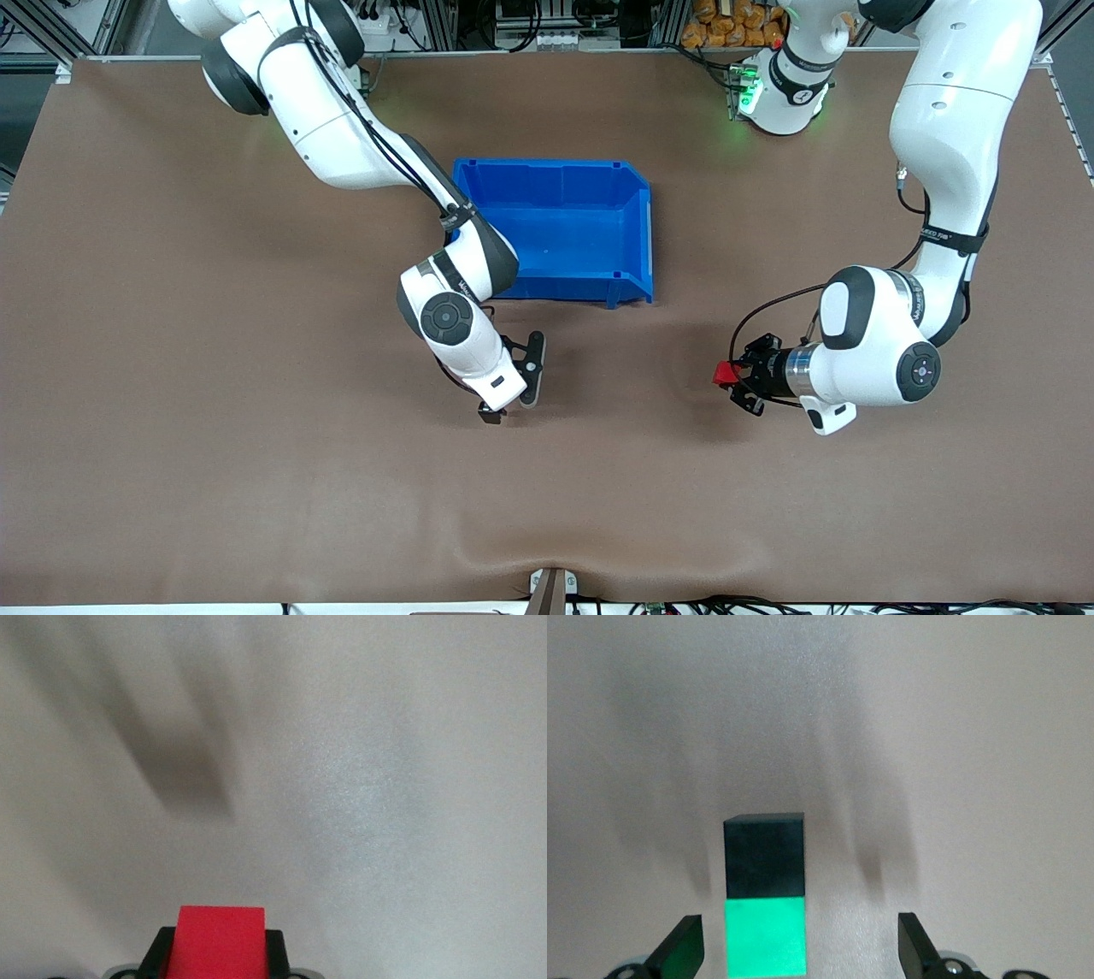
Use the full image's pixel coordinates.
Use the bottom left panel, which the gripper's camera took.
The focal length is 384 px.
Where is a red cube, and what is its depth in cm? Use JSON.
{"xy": [219, 968], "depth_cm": 13.0}
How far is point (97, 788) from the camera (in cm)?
21.2
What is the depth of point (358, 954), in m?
0.258
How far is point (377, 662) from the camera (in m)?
0.162
